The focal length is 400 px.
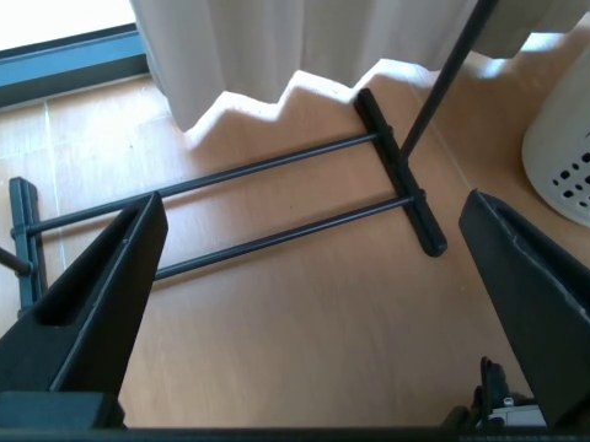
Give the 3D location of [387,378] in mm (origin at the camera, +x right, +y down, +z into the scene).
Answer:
(161, 276, 705)

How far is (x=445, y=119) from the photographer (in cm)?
93.7

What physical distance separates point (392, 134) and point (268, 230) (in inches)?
14.21

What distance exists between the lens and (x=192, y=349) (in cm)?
70.8

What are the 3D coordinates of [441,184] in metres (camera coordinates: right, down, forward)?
(0.313, -0.078, 0.866)

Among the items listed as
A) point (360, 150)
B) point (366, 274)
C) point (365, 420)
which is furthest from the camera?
point (360, 150)

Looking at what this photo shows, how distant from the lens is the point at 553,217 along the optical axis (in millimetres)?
845

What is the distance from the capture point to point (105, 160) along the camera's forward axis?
2.771ft

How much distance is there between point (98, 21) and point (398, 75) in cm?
70.5

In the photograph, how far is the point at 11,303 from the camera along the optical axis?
720 mm

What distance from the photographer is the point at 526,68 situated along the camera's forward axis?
102.2cm

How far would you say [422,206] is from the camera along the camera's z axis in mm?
806

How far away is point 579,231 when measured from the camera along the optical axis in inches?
32.88

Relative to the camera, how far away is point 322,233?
0.808m

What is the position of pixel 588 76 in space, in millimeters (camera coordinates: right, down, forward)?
(476, -235, 659)

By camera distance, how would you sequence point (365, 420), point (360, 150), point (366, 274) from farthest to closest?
point (360, 150) > point (366, 274) > point (365, 420)

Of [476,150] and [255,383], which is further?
[476,150]

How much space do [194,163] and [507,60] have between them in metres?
0.823

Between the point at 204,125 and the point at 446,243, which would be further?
the point at 204,125

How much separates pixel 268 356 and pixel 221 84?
558 millimetres

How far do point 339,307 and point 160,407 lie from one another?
35.5cm

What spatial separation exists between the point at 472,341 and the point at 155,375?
1.867ft
